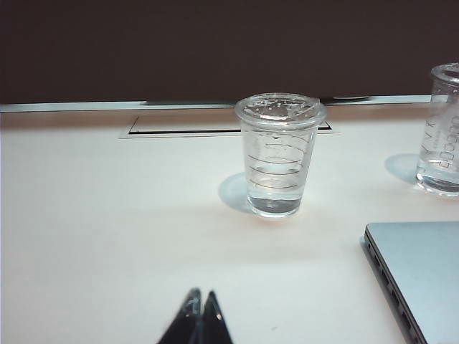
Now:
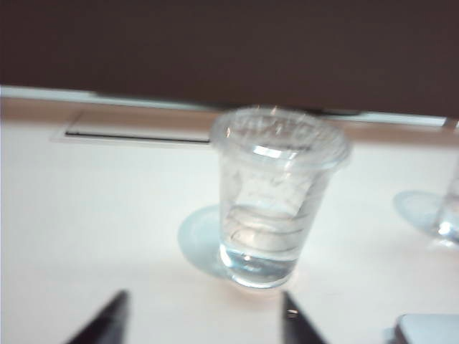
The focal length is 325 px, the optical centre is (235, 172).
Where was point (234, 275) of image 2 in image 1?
[258, 211]
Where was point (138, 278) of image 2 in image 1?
[195, 214]
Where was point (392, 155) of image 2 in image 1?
[392, 130]
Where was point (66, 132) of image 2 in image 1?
[129, 132]
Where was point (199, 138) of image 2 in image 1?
[229, 129]
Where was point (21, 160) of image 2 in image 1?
[102, 152]
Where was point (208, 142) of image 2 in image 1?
[236, 131]
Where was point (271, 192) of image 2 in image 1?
[275, 145]
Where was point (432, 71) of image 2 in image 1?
[426, 55]
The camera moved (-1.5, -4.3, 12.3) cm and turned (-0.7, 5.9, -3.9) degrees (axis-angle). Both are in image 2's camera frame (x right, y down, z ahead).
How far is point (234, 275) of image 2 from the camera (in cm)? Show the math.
Same point in image 1: (258, 211)
Lens distortion: small
Corrected for the turn = (258, 211) rotated by (0.7, -5.9, 3.9) degrees = (222, 207)
Parallax in y = 207 - 275 = -68 px
Pixels from centre = 207 - 172 = 35 px
Depth = (focal length * move down - pixels from centre * move ahead) / parallax = (325 * (-4.3) - 35 * 12.3) / (-68) = (-1397.5 - 430.5) / (-68) = -1828 / (-68) = 26.9 cm
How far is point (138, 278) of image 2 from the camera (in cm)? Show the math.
Same point in image 1: (195, 214)
Lens distortion: small
Corrected for the turn = (195, 214) rotated by (0.7, -5.9, 3.9) degrees = (158, 207)
Parallax in y = 207 - 278 = -71 px
Pixels from centre = 207 - 172 = 35 px
Depth = (focal length * move down - pixels from centre * move ahead) / parallax = (325 * (-4.3) - 35 * 12.3) / (-71) = (-1397.5 - 430.5) / (-71) = -1828 / (-71) = 25.7 cm
